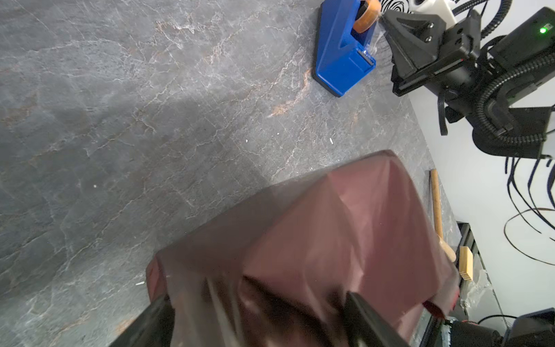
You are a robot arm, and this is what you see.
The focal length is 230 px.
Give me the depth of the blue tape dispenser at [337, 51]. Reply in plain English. Depth: 31.3 cm.
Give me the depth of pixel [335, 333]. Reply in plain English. Depth: 8.5 cm.
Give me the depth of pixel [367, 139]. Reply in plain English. Depth: 40.1 cm.
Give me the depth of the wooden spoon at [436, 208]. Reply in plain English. Depth: 49.6 cm.
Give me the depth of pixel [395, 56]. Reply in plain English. Depth: 31.7 cm.
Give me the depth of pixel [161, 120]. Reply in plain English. Depth: 19.0 cm.
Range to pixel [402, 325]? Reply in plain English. Approximately 10.7 cm.
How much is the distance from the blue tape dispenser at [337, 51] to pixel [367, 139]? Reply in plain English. Roughly 15.1 cm.
